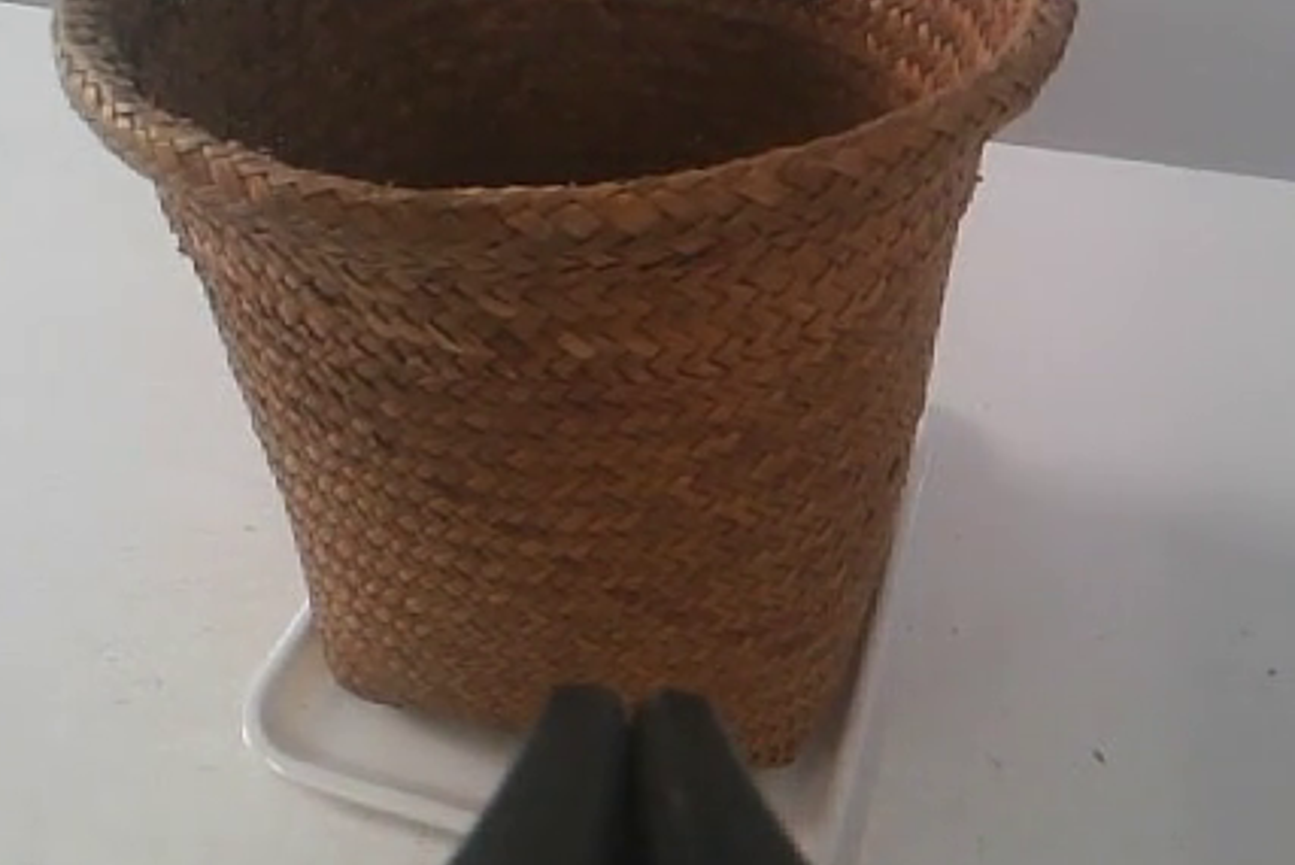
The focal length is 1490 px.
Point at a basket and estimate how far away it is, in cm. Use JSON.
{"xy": [574, 323], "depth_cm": 33.5}
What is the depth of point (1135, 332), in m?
0.659
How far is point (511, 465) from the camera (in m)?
0.376
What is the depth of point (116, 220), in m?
0.734
